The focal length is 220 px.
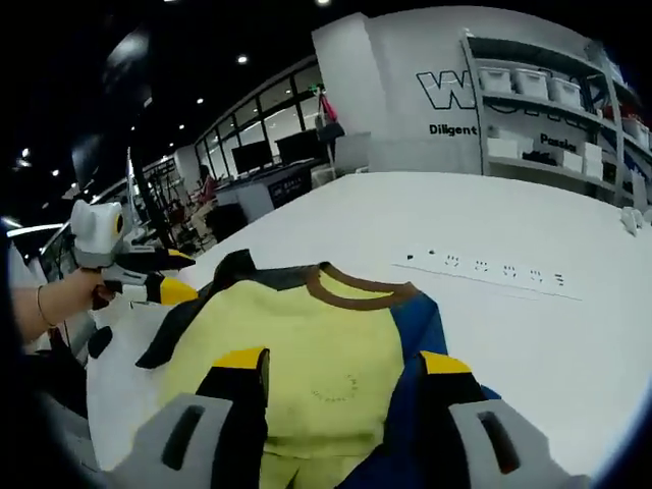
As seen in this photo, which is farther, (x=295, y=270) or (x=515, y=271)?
(x=295, y=270)

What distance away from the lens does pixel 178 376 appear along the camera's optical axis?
6.59 inches

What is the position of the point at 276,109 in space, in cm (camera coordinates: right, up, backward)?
(-114.3, 269.8, -318.0)

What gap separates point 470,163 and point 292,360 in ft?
8.060

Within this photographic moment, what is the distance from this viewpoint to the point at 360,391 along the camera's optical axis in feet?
0.471

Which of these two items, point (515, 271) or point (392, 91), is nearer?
point (515, 271)

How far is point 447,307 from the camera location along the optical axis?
0.201 meters

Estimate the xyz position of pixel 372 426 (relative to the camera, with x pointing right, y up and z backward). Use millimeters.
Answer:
(24, -122, -116)

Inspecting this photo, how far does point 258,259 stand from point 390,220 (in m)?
0.268

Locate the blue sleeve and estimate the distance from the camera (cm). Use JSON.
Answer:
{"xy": [418, 326], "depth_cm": 18.4}

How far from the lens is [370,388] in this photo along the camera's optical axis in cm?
14.4

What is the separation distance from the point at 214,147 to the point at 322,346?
6309 millimetres

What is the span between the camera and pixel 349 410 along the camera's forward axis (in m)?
0.131

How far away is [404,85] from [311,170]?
1.461 metres

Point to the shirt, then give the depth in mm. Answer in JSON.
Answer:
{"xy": [306, 336], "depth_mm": 203}

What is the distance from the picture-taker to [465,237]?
30.7 cm

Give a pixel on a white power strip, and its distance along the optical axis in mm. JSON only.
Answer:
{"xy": [499, 275], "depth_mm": 216}

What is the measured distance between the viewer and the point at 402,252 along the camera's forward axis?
30.9 centimetres

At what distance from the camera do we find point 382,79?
1.672 metres

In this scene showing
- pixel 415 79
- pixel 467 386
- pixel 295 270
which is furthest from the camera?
pixel 415 79
